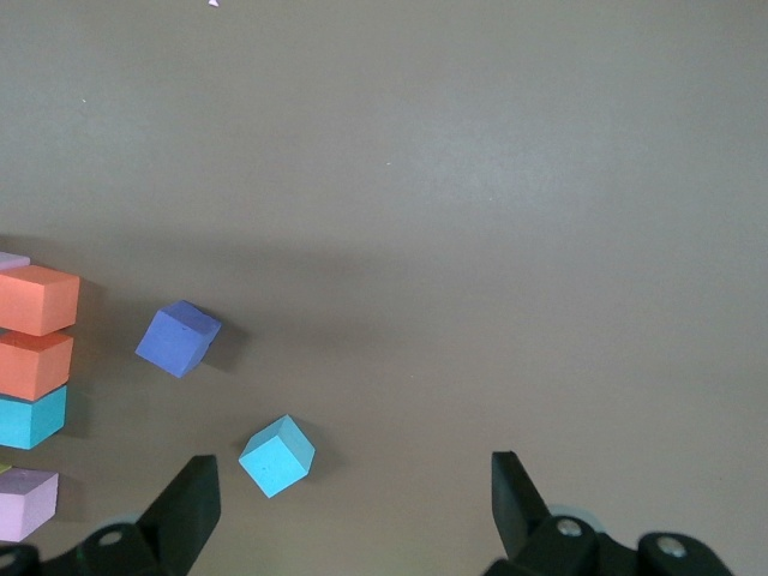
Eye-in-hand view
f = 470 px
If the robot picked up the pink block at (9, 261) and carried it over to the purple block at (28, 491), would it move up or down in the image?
down
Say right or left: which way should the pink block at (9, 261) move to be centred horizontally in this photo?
right
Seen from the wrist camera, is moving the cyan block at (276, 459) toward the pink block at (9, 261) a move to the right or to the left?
left
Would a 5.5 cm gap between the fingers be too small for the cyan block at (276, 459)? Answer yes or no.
yes
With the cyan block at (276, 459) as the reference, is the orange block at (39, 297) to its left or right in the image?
left
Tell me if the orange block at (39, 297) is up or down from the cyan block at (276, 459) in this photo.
up
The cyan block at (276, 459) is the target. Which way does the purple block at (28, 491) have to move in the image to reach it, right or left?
right
